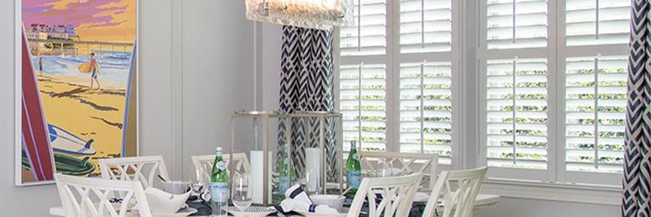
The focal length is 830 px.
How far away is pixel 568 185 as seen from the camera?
4.41 meters

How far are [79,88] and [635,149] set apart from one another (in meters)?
3.00

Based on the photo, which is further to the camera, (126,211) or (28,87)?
(28,87)

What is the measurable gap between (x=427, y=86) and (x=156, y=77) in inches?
66.5

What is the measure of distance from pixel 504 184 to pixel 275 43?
1930 mm

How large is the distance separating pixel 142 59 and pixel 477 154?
211cm

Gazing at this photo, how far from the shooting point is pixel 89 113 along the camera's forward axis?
15.7ft

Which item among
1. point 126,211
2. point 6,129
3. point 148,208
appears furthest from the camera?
point 6,129

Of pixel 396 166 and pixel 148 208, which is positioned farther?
pixel 396 166

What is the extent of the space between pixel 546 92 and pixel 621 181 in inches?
24.4

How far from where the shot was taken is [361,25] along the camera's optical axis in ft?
17.3

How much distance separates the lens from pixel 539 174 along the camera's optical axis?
454 centimetres

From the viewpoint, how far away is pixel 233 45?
5.73 meters

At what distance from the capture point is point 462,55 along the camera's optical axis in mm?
4801

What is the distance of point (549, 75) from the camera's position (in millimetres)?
4484

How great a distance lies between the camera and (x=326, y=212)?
3.40 m

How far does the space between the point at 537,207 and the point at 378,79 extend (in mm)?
1276

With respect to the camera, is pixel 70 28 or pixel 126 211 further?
pixel 70 28

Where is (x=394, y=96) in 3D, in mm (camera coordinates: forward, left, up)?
(5086, -426, 73)

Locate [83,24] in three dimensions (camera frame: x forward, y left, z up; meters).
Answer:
(4.75, 1.39, 0.48)

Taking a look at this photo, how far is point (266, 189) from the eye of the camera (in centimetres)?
365

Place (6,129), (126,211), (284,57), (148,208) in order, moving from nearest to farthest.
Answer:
(148,208), (126,211), (6,129), (284,57)

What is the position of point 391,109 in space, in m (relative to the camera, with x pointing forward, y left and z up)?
(5.11, -0.41, -0.01)
